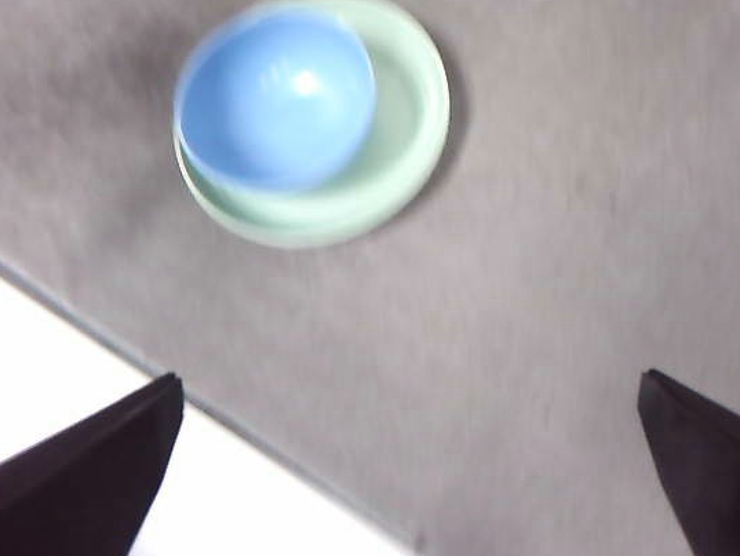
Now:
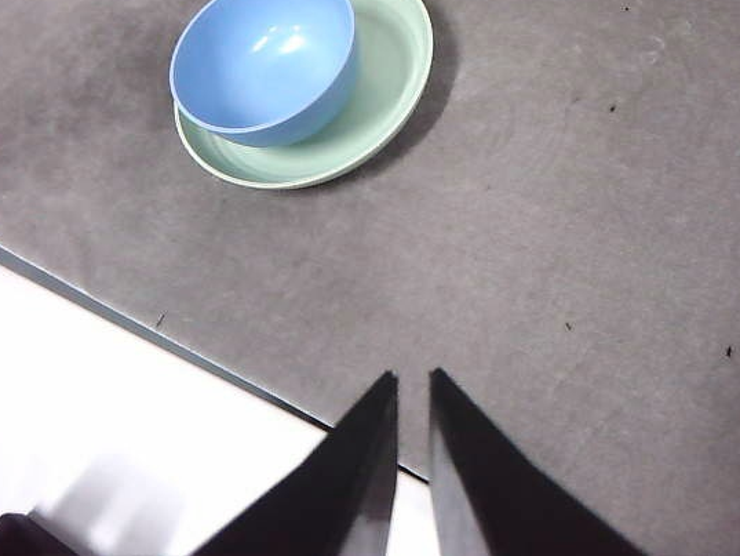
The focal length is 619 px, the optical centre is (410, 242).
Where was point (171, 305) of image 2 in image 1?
[162, 338]
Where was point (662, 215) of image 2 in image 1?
[645, 323]
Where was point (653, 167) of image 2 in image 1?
[643, 272]
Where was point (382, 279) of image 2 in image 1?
[374, 345]
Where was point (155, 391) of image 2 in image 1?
hidden
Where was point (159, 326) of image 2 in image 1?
[149, 358]
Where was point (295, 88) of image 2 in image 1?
[302, 126]
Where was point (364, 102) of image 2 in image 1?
[371, 152]
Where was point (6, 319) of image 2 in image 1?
out of view
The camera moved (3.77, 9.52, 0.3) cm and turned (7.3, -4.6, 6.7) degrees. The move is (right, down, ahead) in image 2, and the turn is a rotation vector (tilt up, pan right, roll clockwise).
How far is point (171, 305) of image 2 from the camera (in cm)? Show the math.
Match in image 1: (162, 338)
Lens distortion: small
Without the rotation = (162, 338) rotated by (-7.3, 4.6, -6.7) degrees = (229, 443)
Disparity in y = 443 − 305 = 138 px
Pixels from centre = 443 − 242 = 201 px
Depth = (focal length × move down − pixels from centre × move ahead) ÷ disparity = (619 × 9.52 − 201 × 0.3) ÷ 138 = (5892.88 − 60.3) ÷ 138 = 5832.58 ÷ 138 = 42.3 cm
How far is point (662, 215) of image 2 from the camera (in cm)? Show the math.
Match in image 1: (645, 323)
Lens distortion: small
Without the rotation = (645, 323) rotated by (-7.3, 4.6, -6.7) degrees = (723, 376)
Disparity in y = 376 − 215 = 161 px
Pixels from centre = 376 − 242 = 134 px
Depth = (focal length × move down − pixels from centre × move ahead) ÷ disparity = (619 × 9.52 − 134 × 0.3) ÷ 161 = (5892.88 − 40.2) ÷ 161 = 5852.68 ÷ 161 = 36.4 cm
